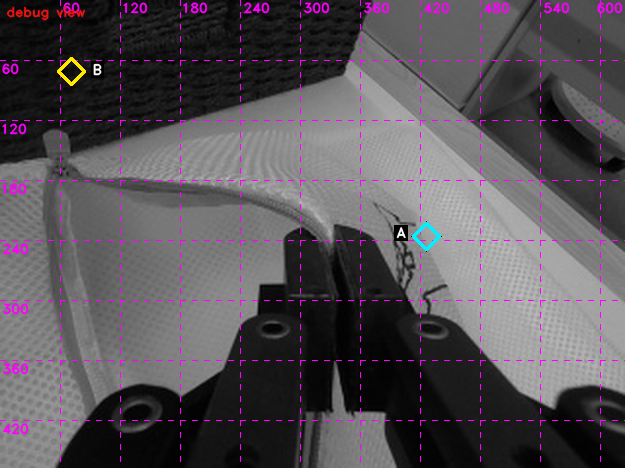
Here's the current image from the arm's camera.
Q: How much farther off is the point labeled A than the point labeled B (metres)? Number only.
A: 0.081
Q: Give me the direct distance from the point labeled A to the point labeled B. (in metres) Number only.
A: 0.253
